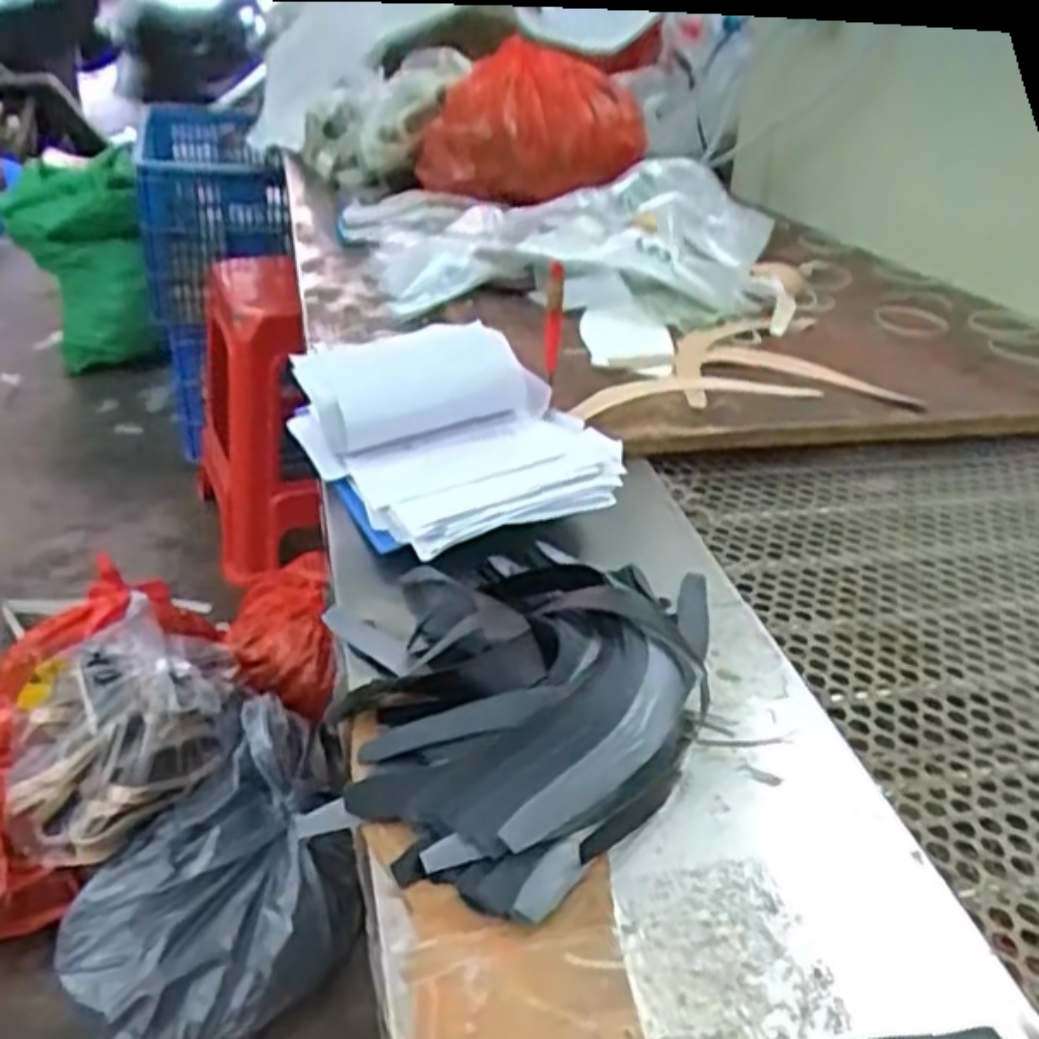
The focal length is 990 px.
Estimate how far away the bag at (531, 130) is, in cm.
113.6
